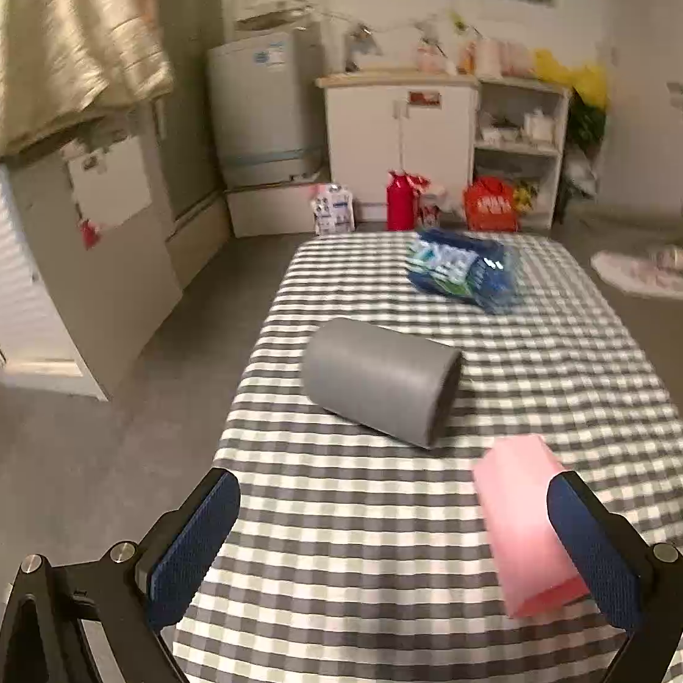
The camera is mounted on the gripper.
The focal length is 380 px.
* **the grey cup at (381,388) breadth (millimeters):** 68
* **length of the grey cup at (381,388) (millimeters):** 118
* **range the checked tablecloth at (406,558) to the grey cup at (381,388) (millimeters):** 108
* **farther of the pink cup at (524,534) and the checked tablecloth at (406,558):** checked tablecloth
